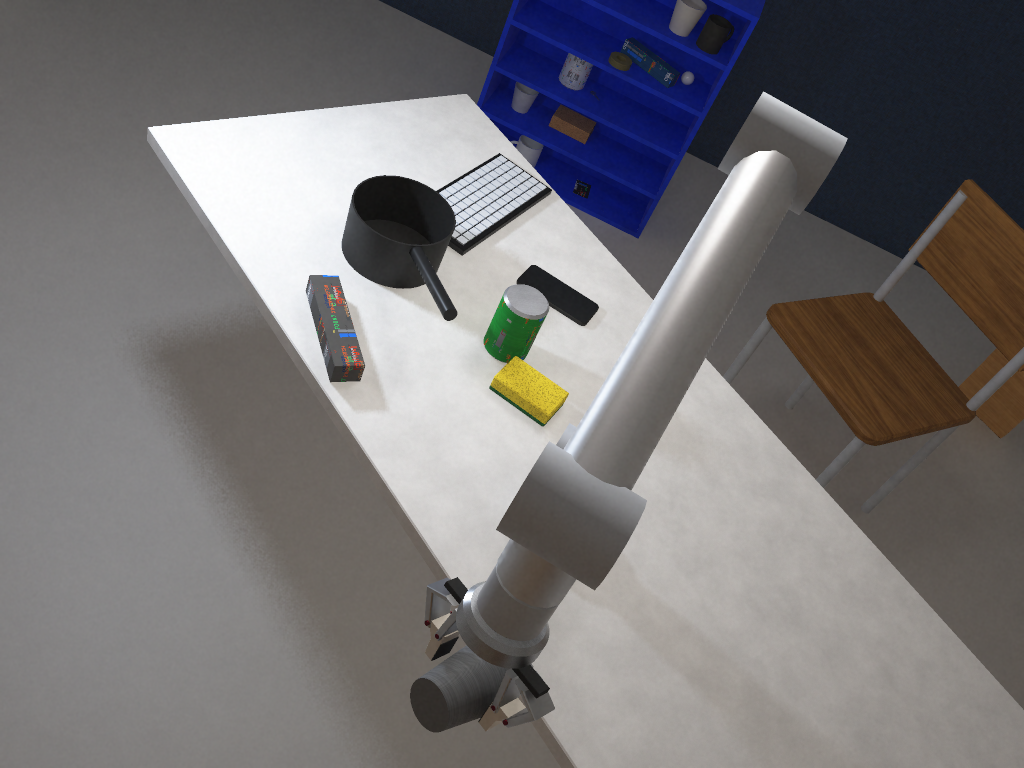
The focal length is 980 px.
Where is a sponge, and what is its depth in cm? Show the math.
Location: (528, 391)
Edge pixels: (500, 370), (557, 410)
Span in pixels = √((557 − 500)² + (410 − 370)²) = 70 px
Physical span ≈ 10.6 cm
Depth = focal length × physical span / span in pixels = 980 × 10.6 / 70 = 148.4 cm
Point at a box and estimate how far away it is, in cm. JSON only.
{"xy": [335, 329], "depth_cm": 142.0}
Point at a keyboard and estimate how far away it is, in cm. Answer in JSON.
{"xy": [489, 200], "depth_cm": 178.2}
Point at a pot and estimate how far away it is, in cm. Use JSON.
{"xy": [403, 222], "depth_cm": 167.4}
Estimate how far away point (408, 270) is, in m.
1.546
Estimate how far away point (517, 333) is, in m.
1.488
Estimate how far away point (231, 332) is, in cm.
241.2
